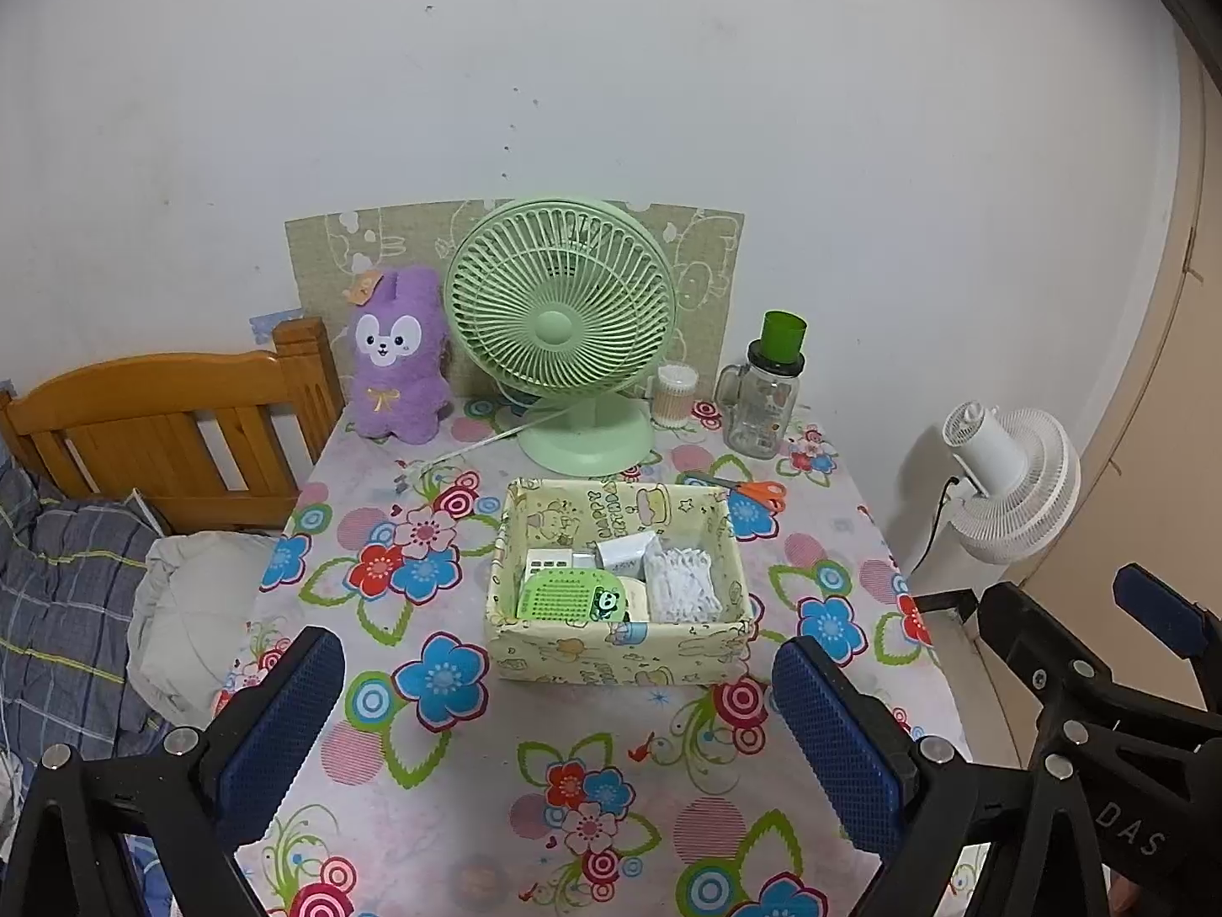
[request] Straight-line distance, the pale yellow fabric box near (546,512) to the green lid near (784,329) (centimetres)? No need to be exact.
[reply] roughly 34 centimeters
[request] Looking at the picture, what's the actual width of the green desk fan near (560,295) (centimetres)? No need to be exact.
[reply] roughly 21 centimeters
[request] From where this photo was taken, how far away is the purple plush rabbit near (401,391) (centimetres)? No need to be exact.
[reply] roughly 62 centimeters
